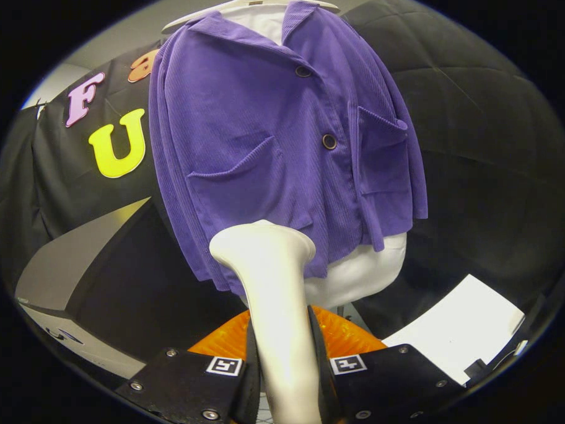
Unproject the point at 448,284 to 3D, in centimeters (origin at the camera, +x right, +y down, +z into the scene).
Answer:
(61.6, 29.8, 51.2)

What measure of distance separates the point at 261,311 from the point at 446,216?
0.683m

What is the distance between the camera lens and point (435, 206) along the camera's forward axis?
547 mm

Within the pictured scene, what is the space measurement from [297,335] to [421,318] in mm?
476

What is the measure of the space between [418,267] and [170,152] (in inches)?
35.27

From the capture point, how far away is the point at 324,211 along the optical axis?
0.234 m

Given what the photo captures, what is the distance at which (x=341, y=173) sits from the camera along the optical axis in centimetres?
22.8

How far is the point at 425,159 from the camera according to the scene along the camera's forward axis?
0.530m

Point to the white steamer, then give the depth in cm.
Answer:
(274,300), 11.5 cm

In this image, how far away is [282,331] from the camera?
9.6 cm

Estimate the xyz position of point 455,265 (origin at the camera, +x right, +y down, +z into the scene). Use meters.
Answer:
(0.602, 0.201, 0.492)

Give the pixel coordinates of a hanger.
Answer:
[248, 1]

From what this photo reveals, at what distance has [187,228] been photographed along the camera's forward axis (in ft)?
0.922

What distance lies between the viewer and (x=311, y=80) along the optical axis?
0.197m

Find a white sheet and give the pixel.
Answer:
(459,328)

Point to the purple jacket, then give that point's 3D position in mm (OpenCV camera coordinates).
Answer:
(267, 132), at (-18, -109, 227)

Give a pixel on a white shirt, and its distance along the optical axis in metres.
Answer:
[360,275], 0.282 metres

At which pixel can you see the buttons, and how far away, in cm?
(329,141), 21.7 cm

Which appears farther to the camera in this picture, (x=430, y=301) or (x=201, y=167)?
(x=430, y=301)

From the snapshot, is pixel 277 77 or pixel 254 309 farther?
pixel 277 77

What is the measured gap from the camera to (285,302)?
114 millimetres

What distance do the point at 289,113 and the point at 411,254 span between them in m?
0.781

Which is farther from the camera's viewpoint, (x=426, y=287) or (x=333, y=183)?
(x=426, y=287)
